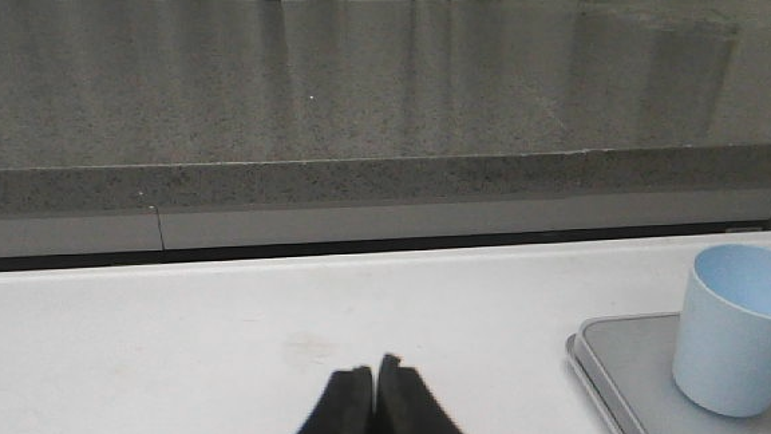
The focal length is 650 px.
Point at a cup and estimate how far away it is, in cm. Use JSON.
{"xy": [736, 359], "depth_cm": 36.2}
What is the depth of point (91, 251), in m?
0.580
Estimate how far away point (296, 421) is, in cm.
43.4
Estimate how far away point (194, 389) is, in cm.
45.8
